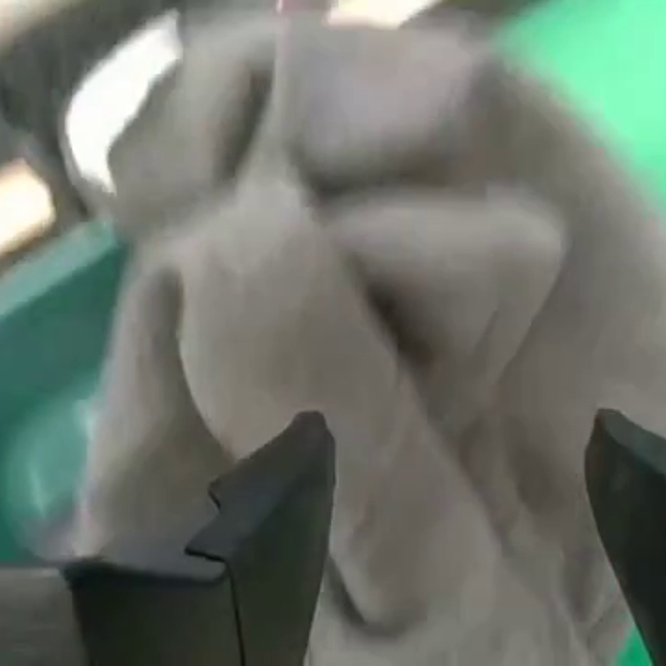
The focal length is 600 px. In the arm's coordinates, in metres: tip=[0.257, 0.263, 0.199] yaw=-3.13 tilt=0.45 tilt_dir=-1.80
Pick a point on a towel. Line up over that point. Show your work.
Towel: at (417, 315)
Going straight down, the gripper lands at: (425, 428)
Error right in the image ≈ -0.003 m
Error up in the image ≈ 0.028 m
Image right, in the arm's axes = (cos(yaw), sin(yaw)) = (cos(-3.13), sin(-3.13)) = (-1.000, -0.012)
Image up, in the arm's axes = (-sin(yaw), cos(yaw)) = (0.012, -1.000)
Move = error right * image right + error up * image up = -0.003 * (-1.000, -0.012) + 0.028 * (0.012, -1.000) = (0.003, -0.028) m
Goal = tip + move = (0.257, 0.263) + (0.003, -0.028) = (0.260, 0.235) m
Length of the move = sqrt(0.003^2 + (-0.028)^2) = 0.028 m
Lined up before moving (within 0.02 m)? 0.028 >= 0.02, so no
